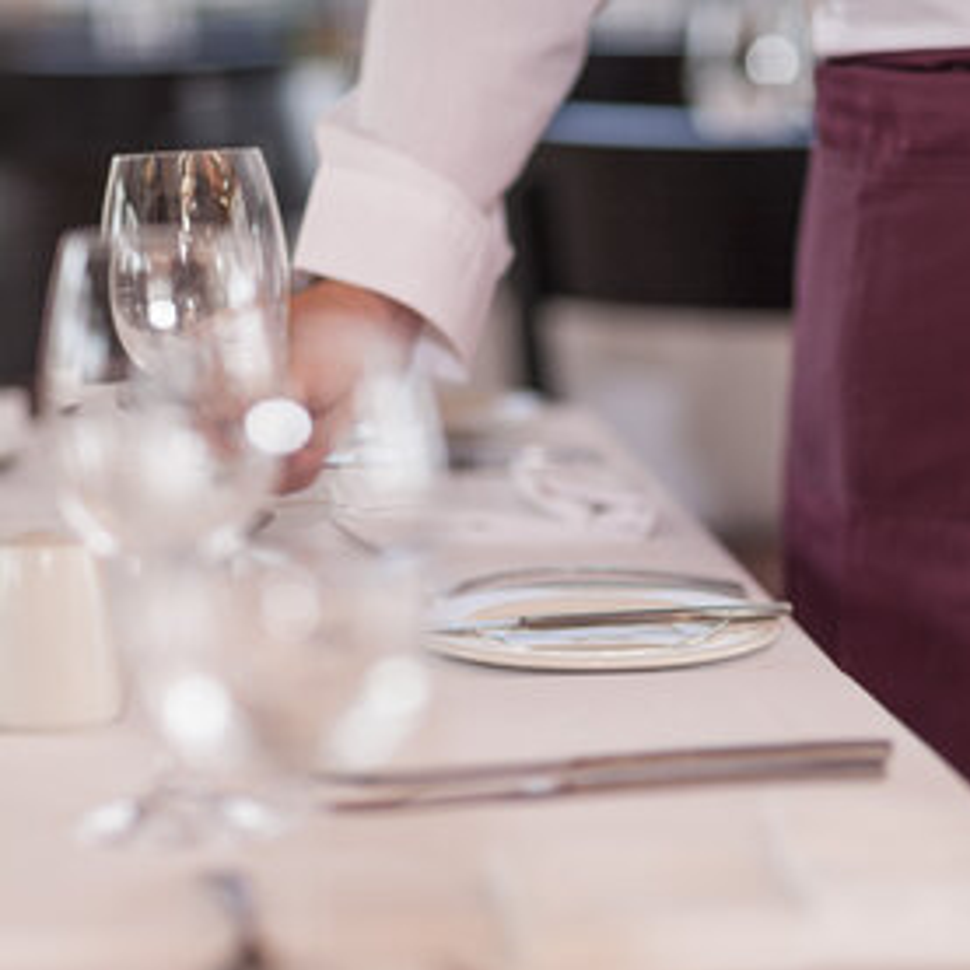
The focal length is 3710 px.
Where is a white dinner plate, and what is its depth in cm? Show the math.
Pixel: (593, 639)
Endpoints: (432, 625), (782, 628)
Size in pixels = √((782 − 432)² + (628 − 625)²) = 350 px
Physical size ≈ 14.6 cm
Distance from the camera = focal length × physical size / size in pixels = 3710 × 14.6 / 350 = 154.8 cm
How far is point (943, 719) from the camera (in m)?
1.924
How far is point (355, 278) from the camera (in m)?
1.842
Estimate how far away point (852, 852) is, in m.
1.254
